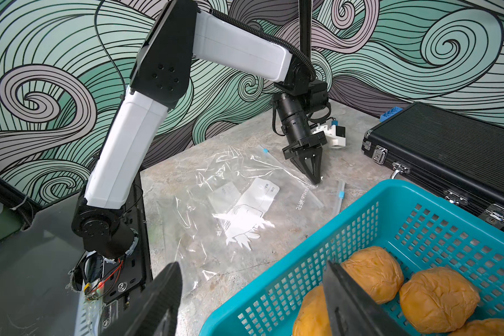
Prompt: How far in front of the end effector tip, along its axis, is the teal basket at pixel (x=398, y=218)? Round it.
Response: About 18 cm

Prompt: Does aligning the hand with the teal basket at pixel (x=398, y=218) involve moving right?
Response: Yes

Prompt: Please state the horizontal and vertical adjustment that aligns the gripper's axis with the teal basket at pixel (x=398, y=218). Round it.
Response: 24 cm to the right, 12 cm down

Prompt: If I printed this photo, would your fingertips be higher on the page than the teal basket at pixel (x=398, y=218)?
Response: No

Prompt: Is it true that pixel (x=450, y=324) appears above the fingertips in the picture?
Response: No

